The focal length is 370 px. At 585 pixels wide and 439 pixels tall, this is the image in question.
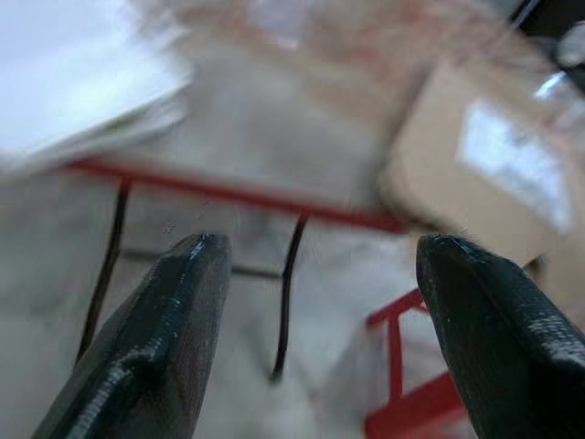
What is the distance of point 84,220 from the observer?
37.20 inches

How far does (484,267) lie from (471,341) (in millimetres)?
15

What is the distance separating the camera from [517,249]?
0.780ft

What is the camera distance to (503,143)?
1.075 feet

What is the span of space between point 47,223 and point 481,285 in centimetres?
107.1

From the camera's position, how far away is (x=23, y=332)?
813mm

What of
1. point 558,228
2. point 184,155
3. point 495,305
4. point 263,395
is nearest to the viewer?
point 495,305

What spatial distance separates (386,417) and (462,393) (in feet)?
2.780

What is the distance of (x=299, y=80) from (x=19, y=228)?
91.6cm

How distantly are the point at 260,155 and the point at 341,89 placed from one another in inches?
4.86

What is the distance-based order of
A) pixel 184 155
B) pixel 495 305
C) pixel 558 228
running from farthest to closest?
pixel 558 228, pixel 184 155, pixel 495 305

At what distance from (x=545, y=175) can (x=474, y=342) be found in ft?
1.018

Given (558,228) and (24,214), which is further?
(24,214)

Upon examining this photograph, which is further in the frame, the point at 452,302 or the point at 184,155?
the point at 184,155

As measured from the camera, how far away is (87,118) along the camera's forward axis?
0.556 feet

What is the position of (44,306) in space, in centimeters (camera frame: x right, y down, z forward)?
(-57.8, 20.9, 83.7)

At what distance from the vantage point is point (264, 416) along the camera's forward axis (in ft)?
2.693

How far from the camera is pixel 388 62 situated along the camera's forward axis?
37.2 cm

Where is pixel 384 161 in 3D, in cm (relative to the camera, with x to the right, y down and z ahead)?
(6.0, -3.7, 25.1)

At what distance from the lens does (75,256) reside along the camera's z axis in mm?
892

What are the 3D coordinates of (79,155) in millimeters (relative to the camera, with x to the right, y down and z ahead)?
(-97, -27, 165)

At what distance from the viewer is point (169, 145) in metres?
0.199

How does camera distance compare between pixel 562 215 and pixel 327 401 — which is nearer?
pixel 562 215
